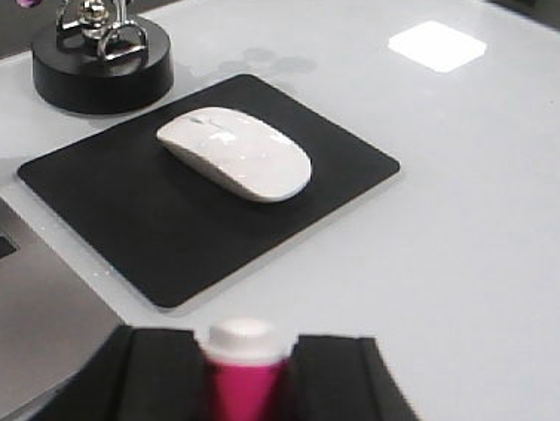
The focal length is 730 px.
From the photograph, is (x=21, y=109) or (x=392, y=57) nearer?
(x=21, y=109)

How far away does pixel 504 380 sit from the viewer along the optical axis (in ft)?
1.236

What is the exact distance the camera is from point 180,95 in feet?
1.849

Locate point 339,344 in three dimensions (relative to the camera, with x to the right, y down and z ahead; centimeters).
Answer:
(0.9, 2.0, 11.0)

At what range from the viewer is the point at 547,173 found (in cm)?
51.8

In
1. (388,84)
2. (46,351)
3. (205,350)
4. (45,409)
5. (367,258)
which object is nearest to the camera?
(45,409)

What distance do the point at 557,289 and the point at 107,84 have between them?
326 millimetres

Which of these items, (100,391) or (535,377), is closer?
(100,391)

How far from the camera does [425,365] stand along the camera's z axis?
37.9 cm

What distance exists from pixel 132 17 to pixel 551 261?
0.362 metres

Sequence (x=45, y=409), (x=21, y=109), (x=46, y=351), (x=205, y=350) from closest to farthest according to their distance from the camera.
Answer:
(x=45, y=409)
(x=205, y=350)
(x=46, y=351)
(x=21, y=109)

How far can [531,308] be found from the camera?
0.417 m

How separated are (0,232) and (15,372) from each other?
4.09 inches

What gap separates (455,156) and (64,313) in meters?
0.294

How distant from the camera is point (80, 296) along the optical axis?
0.384 meters

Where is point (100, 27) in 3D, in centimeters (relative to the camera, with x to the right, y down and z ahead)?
(-13.0, -13.2, 52.6)

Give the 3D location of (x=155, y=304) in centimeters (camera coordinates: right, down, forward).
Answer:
(-6.8, 5.1, 39.6)

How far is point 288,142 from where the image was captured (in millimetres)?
483

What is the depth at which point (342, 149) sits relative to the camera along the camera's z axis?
51.9cm

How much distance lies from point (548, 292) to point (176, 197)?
0.758ft

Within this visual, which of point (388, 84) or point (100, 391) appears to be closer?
point (100, 391)

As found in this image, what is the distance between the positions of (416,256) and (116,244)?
17.9 cm

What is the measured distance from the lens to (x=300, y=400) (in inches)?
3.77
